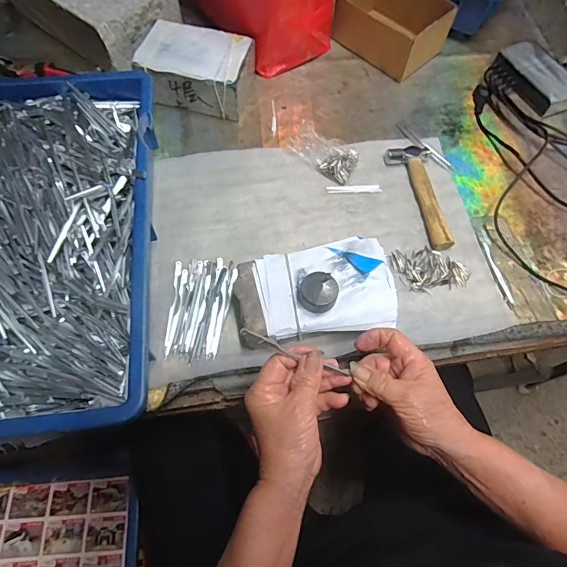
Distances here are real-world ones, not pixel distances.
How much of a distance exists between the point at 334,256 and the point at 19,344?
0.327m

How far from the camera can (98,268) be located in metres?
0.423

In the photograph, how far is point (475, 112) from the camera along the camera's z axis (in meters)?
0.597

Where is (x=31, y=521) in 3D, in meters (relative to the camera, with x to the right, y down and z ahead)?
(-0.363, 0.343, 0.582)

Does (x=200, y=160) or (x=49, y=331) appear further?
(x=200, y=160)

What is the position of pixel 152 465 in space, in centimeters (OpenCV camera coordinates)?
(-18.9, 26.3, 58.2)

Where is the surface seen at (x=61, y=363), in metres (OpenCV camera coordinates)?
(-0.213, 0.077, 0.389)

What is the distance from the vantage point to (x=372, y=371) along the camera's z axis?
1.155 ft

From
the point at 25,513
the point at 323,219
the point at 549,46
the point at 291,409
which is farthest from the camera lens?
the point at 549,46

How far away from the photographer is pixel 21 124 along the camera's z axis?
0.454 m

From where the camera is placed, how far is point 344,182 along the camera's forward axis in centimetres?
53.2

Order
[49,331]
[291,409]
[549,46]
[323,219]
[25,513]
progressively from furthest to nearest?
1. [549,46]
2. [25,513]
3. [323,219]
4. [49,331]
5. [291,409]

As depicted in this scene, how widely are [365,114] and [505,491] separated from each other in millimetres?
498

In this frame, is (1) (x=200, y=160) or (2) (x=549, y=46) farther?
(2) (x=549, y=46)

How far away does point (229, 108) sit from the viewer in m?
0.555

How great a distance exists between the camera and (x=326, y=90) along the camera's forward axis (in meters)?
0.604

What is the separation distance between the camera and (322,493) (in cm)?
84.8

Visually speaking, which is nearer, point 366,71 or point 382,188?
point 382,188

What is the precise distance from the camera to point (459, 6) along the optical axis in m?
0.597

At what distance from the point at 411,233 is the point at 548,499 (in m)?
0.306

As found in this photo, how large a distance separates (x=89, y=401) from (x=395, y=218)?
402mm

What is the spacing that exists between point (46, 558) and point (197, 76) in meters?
0.689

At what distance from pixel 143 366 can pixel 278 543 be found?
0.178 metres
